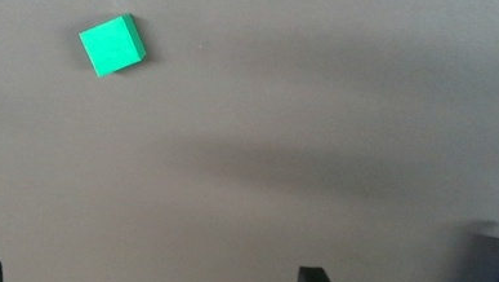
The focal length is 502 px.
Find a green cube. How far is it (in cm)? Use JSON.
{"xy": [112, 44], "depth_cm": 35.9}
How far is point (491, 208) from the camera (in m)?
0.398
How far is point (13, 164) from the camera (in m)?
0.419
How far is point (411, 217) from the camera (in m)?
0.405
